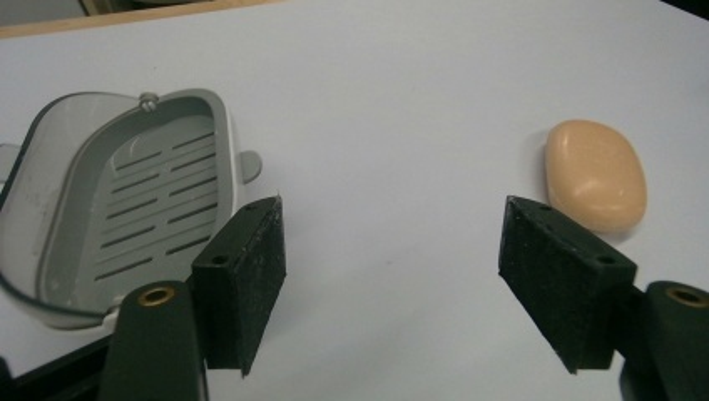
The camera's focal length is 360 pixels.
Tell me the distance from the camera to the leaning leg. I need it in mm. not in view
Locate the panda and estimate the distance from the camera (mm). no panda in view
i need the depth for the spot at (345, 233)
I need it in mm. roughly 205 mm
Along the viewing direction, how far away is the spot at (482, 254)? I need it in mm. roughly 202 mm
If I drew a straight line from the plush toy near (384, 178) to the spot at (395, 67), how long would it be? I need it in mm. not found
